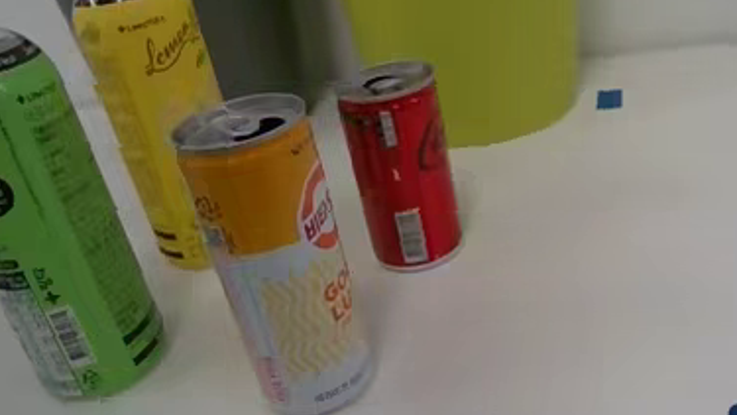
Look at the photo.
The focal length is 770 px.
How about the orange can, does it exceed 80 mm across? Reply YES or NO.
NO.
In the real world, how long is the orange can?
140 mm.
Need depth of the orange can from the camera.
299 mm.
